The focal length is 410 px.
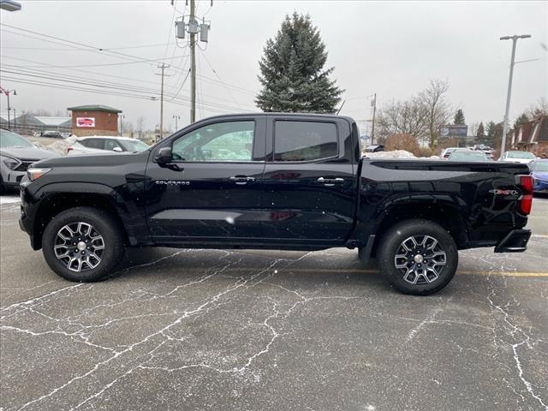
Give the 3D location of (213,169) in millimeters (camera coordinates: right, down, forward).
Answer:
(-625, -377, 4211)

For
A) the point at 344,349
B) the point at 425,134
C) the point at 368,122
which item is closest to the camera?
the point at 344,349

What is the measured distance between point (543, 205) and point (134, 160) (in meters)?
12.3

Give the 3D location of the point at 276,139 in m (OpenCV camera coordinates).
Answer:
(0.02, -0.69, 4.27)

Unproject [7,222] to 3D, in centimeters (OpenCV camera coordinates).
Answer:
(-506, 32, 771)

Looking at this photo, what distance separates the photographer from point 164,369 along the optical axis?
2.84 metres

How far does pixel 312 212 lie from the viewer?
4.21 meters

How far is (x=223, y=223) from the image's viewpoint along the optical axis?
4.27m

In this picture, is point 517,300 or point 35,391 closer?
point 35,391

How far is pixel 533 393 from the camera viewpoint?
2.63 metres

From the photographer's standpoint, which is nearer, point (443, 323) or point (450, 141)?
point (443, 323)

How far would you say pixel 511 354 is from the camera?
3139mm

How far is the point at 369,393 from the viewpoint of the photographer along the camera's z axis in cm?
260

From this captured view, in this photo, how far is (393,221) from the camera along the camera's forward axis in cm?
435

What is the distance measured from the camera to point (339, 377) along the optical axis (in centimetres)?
278

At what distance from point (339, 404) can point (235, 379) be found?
27.7 inches

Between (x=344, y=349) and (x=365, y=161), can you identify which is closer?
(x=344, y=349)

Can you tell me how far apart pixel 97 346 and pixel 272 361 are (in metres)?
1.37

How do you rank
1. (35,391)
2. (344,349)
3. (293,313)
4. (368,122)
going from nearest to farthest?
(35,391) < (344,349) < (293,313) < (368,122)

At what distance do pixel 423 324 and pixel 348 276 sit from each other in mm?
1360

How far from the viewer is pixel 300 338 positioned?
3311 millimetres

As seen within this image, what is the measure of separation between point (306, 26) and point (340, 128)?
2686 cm

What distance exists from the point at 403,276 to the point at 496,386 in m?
1.58
